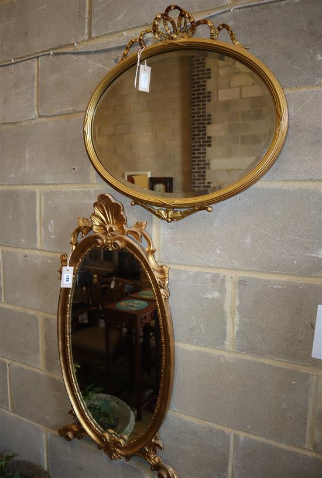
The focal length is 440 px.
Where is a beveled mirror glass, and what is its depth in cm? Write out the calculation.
Position in the image: (186, 121)
Edge pixels: (95, 165), (276, 79)
Apparent size = sqrt((276 - 95)**2 + (165 - 79)**2) = 200 px
Actual size ~ 51.9 cm
Distance from the camera = focal length * actual size / apparent size = 440 * 51.9 / 200 = 114.2 cm
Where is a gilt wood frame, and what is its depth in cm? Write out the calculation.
Position in the image: (189, 44)
Edge pixels: (175, 219), (199, 21)
Apparent size = sqrt((199 - 175)**2 + (219 - 21)**2) = 199 px
Actual size ~ 51.4 cm
Distance from the camera = focal length * actual size / apparent size = 440 * 51.4 / 199 = 113.6 cm
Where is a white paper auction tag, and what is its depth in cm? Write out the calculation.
Position in the image: (144, 78)
Edge pixels: (144, 91), (145, 63)
Apparent size = sqrt((145 - 144)**2 + (91 - 63)**2) = 28 px
Actual size ~ 7.4 cm
Distance from the camera = focal length * actual size / apparent size = 440 * 7.4 / 28 = 116.3 cm
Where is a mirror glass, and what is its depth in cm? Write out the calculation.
Position in the image: (116, 341)
Edge pixels: (105, 249), (130, 439)
Apparent size = sqrt((130 - 105)**2 + (439 - 249)**2) = 192 px
Actual size ~ 57.0 cm
Distance from the camera = focal length * actual size / apparent size = 440 * 57.0 / 192 = 130.6 cm
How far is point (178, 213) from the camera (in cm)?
117.8
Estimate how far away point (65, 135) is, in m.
1.379
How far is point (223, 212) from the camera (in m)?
1.159
